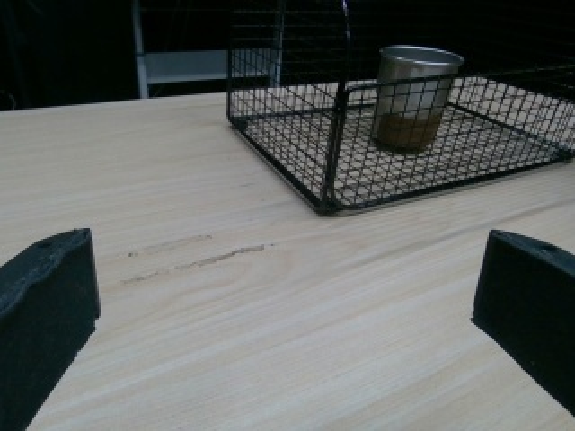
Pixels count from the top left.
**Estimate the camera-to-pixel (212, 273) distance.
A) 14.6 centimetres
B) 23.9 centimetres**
B

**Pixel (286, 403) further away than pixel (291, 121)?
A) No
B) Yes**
A

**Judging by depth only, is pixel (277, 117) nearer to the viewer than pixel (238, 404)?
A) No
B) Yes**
A

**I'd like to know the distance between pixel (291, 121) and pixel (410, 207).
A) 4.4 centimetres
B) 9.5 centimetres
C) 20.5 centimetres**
C

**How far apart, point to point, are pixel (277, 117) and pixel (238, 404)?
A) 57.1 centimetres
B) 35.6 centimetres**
B

